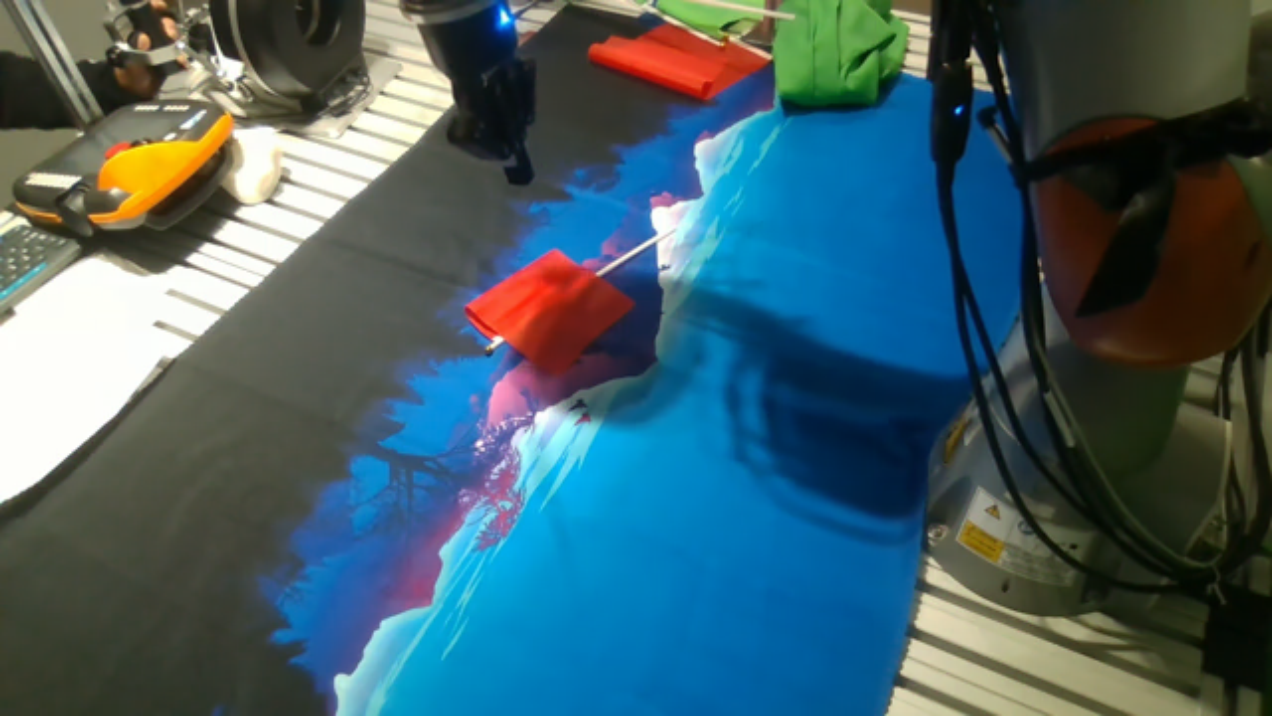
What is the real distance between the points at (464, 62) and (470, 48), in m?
0.013
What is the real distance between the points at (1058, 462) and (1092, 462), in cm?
2.2
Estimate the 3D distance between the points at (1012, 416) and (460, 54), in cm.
50.2
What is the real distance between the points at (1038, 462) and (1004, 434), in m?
0.032
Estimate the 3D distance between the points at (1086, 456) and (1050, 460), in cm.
2.4
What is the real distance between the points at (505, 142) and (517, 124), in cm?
2.4
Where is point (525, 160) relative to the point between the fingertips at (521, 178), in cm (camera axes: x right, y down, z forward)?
0.5, -1.4, -1.2
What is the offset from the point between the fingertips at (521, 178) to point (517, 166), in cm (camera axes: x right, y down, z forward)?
0.0, -0.6, -2.5
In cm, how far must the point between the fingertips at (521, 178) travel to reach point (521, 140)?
3.7
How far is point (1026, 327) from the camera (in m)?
0.689
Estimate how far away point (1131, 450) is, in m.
0.640
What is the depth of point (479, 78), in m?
0.737
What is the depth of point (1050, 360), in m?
0.668
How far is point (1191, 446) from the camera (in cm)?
64.6
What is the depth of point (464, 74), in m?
0.722
